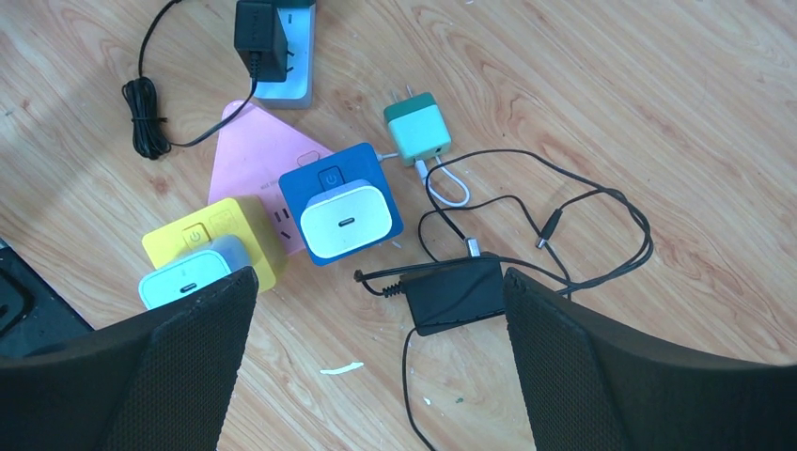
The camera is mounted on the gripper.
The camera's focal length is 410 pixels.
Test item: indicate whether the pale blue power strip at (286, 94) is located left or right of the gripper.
left
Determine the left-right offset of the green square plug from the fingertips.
right: 2.0 cm
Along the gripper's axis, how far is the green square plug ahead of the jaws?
18.1 cm
